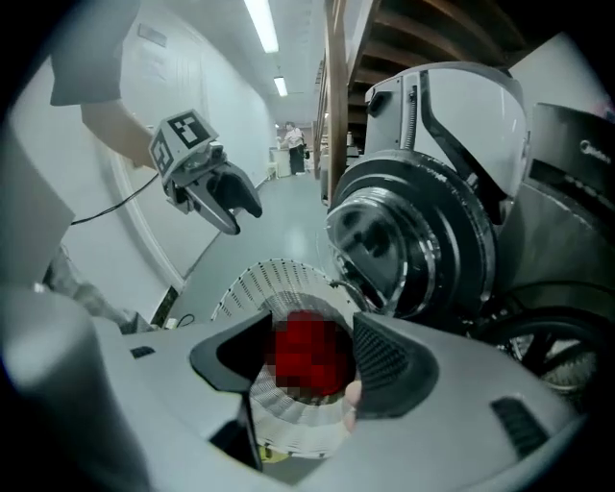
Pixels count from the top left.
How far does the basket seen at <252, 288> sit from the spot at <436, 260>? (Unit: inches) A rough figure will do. about 19 inches
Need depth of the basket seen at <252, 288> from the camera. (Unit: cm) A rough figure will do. about 43 centimetres
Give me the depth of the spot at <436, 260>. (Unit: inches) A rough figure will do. about 7 inches
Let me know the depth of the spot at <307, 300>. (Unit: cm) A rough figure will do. about 49 centimetres
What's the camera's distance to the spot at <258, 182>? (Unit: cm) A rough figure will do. about 277 centimetres
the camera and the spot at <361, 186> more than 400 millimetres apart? no
